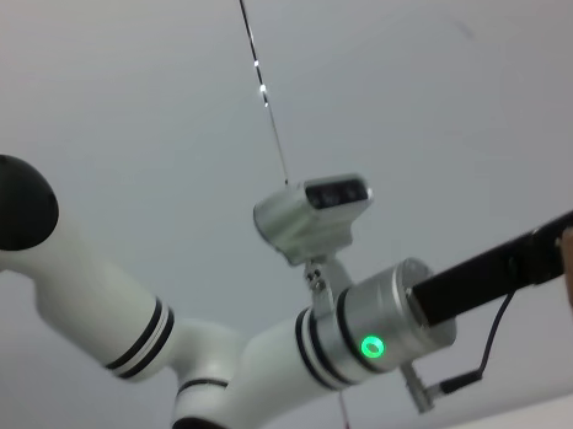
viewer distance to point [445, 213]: 83.3 cm
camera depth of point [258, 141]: 82.4 cm
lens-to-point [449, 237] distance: 83.3 cm
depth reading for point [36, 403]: 82.1 cm
